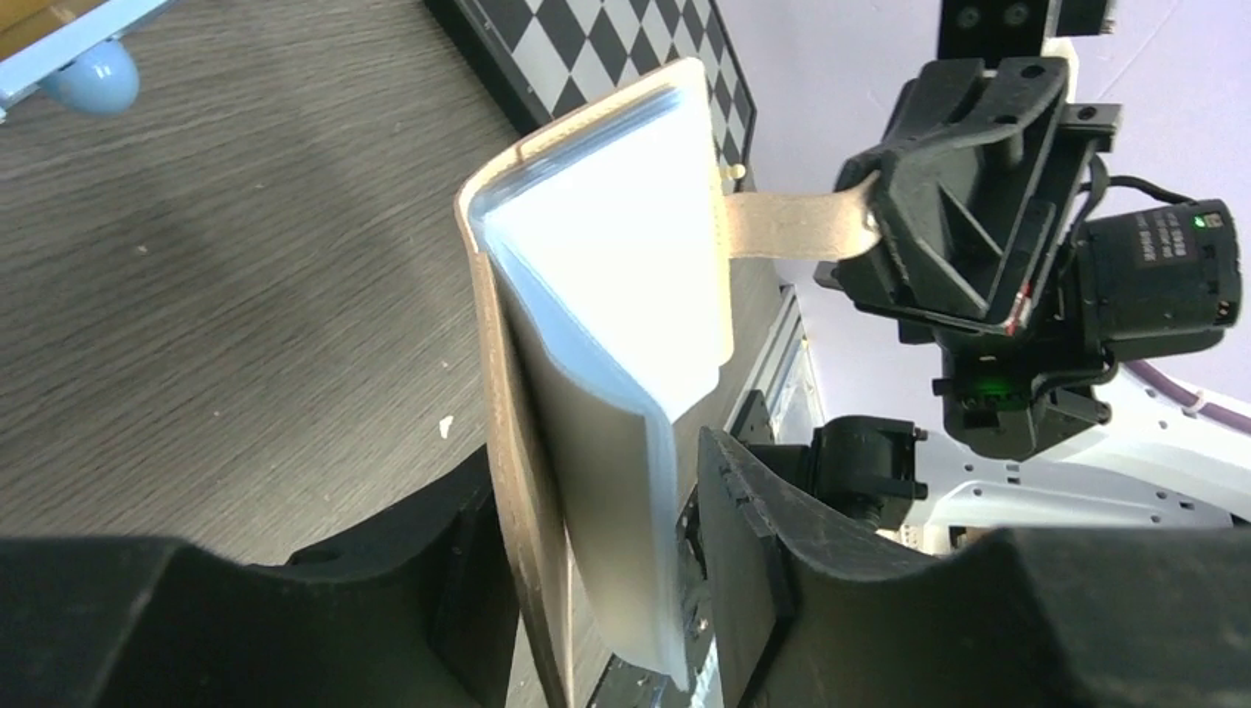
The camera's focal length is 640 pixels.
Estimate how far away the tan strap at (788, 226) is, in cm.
17.9
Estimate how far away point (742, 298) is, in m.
0.628
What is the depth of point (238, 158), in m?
0.211
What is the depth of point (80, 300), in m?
0.171
